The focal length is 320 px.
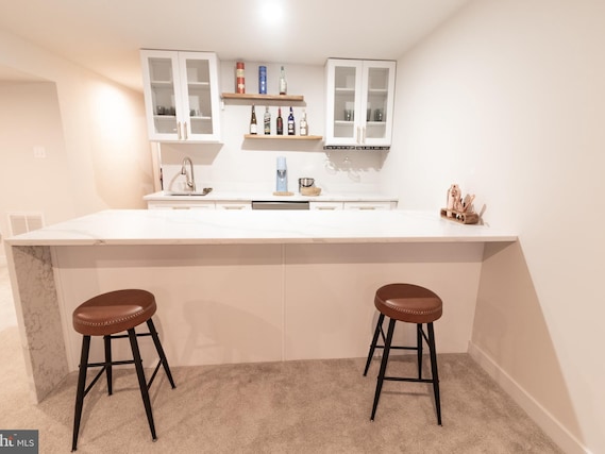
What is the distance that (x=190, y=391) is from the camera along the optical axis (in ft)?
5.70

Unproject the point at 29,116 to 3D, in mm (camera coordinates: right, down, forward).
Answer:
(-2868, -1161, 3372)

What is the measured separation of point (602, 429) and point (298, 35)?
124 inches

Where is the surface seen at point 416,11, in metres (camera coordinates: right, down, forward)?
(0.82, -1.55, 2.28)

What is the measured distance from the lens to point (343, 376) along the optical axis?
186cm

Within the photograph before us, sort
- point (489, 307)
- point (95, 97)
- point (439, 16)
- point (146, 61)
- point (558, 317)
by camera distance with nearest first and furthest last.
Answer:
point (558, 317), point (489, 307), point (439, 16), point (146, 61), point (95, 97)

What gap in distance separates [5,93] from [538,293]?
492 cm

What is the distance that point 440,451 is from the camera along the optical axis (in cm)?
140

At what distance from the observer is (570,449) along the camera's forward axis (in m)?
1.37

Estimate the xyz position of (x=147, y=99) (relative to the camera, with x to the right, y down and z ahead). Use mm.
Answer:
(-1594, -1312, 3290)

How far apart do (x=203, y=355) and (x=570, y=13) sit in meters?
2.50

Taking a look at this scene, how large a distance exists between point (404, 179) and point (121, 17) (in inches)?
109

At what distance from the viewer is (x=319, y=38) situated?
2.84 m

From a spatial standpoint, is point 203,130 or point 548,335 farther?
point 203,130

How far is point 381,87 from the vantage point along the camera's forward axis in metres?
3.54

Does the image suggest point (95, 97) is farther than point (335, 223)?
Yes

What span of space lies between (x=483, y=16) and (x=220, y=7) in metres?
1.75

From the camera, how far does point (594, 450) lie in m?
1.28

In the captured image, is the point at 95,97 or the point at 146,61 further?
the point at 95,97

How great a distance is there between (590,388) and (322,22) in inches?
109

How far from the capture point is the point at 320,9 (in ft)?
7.43

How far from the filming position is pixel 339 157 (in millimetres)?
3947

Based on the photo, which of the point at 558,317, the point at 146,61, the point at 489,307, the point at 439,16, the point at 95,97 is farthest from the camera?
the point at 95,97
